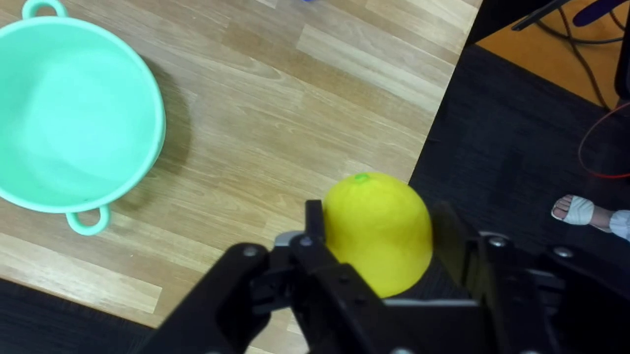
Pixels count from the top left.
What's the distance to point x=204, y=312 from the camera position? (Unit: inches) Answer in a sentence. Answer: In camera coordinates, point x=204, y=312 has a depth of 3.5 inches.
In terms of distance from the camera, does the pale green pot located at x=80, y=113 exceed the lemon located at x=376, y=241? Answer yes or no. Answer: Yes
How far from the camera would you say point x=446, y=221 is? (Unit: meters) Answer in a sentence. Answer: Along the camera's viewing axis, point x=446, y=221 is 0.151 meters out.
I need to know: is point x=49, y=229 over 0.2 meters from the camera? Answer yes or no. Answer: Yes
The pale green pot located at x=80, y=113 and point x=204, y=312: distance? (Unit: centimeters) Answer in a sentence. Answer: From the pale green pot located at x=80, y=113 to point x=204, y=312 it is 32.3 centimeters.
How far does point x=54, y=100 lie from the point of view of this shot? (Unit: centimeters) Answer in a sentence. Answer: Point x=54, y=100 sits 33.0 centimeters from the camera.
